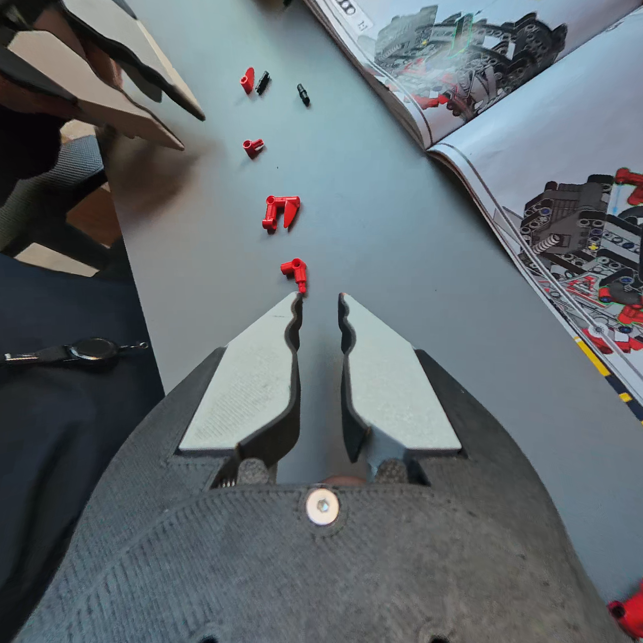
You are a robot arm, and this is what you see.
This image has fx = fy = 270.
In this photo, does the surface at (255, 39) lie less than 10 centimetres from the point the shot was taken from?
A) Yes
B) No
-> B
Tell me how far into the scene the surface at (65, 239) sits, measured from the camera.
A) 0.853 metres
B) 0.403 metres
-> B
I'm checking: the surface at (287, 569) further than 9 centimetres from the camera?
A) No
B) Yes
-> A
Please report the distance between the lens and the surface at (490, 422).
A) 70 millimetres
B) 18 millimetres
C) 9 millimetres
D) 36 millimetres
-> A
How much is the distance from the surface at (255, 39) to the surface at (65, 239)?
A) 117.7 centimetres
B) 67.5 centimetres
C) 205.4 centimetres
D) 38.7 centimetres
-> D
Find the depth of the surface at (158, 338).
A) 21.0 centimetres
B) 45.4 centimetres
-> A
